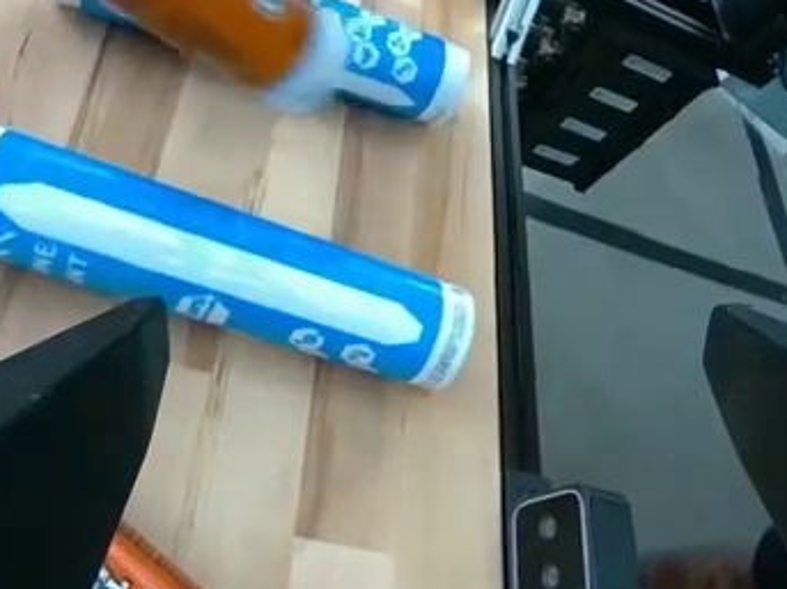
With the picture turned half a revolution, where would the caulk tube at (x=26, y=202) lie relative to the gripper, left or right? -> right
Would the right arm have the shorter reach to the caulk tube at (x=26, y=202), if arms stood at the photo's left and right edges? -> no
